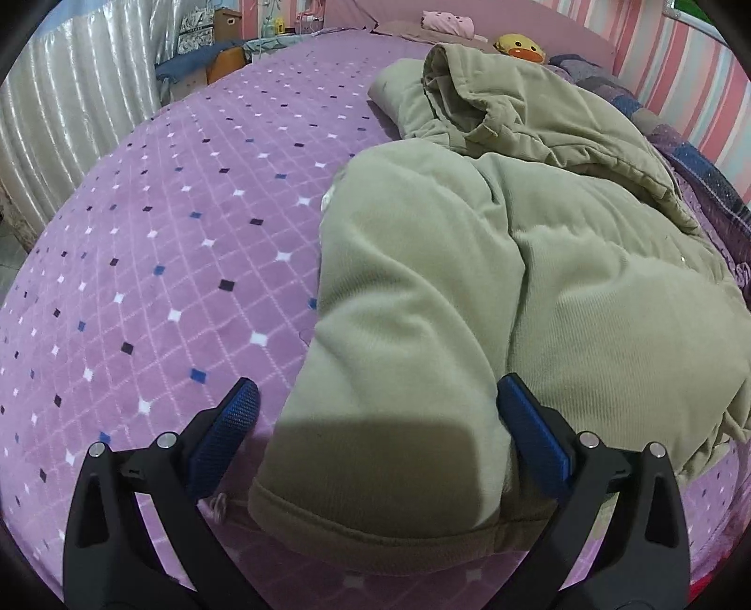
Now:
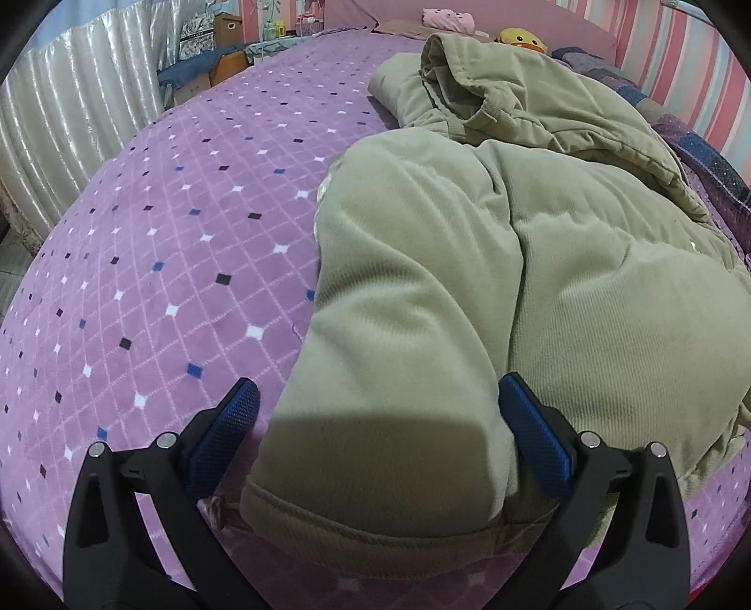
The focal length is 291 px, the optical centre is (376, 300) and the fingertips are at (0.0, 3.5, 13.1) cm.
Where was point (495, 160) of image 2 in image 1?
[496, 173]
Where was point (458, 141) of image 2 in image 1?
[459, 152]
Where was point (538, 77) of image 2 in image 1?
[539, 91]
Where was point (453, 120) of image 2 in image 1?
[454, 132]
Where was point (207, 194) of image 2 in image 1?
[208, 196]
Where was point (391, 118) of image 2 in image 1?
[390, 124]
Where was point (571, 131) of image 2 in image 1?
[568, 145]
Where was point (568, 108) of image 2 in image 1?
[567, 123]
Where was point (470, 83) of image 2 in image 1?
[472, 96]
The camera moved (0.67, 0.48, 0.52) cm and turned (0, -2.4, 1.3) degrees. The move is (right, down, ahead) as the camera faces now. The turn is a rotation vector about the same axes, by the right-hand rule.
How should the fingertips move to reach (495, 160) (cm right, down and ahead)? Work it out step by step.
In image 1: (496, 173)
Lens distortion: too large to triangulate
Depth ≈ 13.8 cm
Right of the camera ≈ 6.6 cm
Down from the camera ≈ -7.7 cm
From the fingertips = (right, down, depth) − fingertips = (6.6, -7.7, 13.8) − (0.0, 3.5, 13.1) = (6.6, -11.2, 0.7) cm
Between the fingers? no
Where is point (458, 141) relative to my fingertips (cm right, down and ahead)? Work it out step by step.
In image 1: (459, 152)
Lens distortion: too large to triangulate
Depth ≈ 17.1 cm
Right of the camera ≈ 5.6 cm
Down from the camera ≈ -10.8 cm
From the fingertips = (right, down, depth) − fingertips = (5.6, -10.8, 17.1) − (0.0, 3.5, 13.1) = (5.6, -14.3, 4.0) cm
Between the fingers? no
